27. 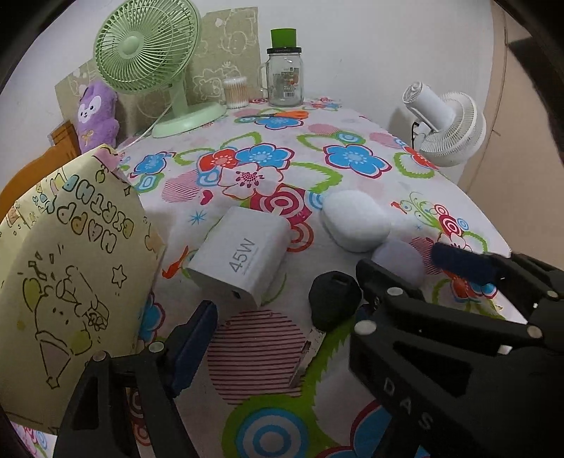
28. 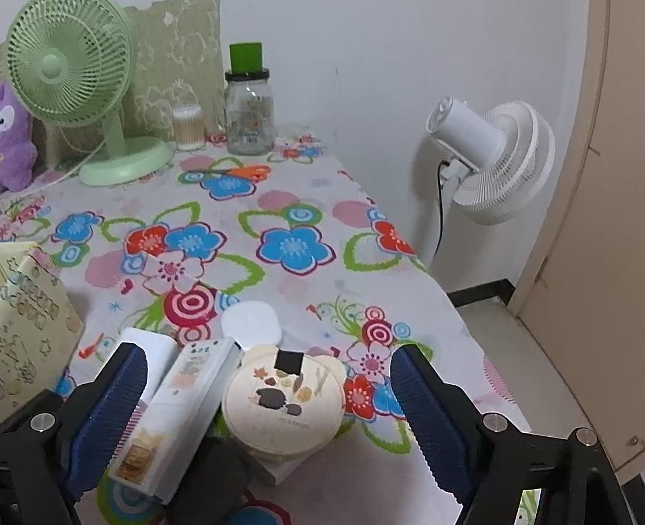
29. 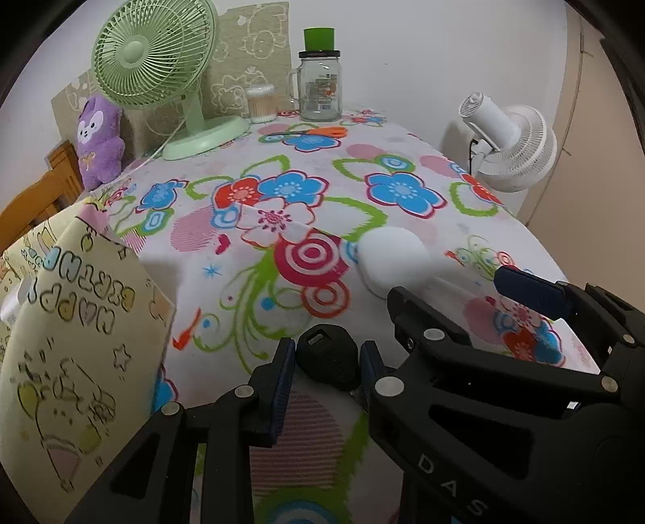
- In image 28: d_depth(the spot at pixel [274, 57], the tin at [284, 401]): 39.8 cm
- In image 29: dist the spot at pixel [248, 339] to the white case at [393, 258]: 9.9 cm
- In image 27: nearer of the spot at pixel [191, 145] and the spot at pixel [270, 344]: the spot at pixel [270, 344]
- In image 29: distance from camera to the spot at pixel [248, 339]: 13.6 cm
